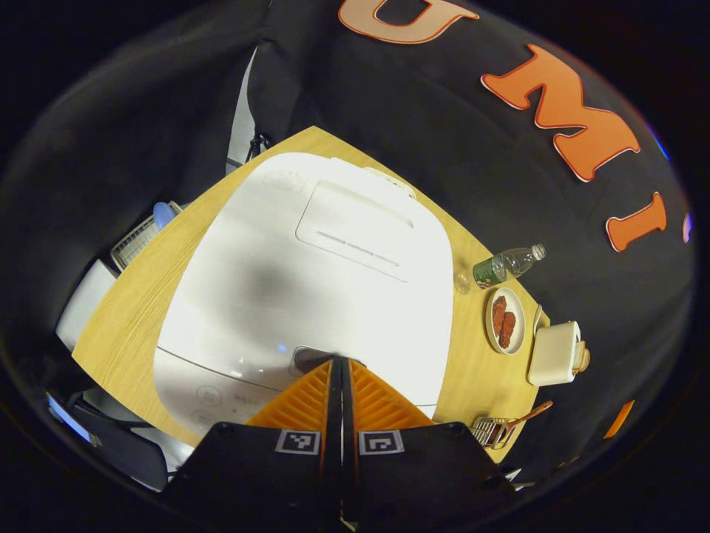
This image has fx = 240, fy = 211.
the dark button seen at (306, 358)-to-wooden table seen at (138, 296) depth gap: 4 in.
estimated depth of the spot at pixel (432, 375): 7 in.
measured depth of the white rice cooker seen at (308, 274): 7 in.
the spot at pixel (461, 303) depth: 20 in.
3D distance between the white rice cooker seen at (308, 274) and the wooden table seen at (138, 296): 13 in.
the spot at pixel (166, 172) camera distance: 23 in.
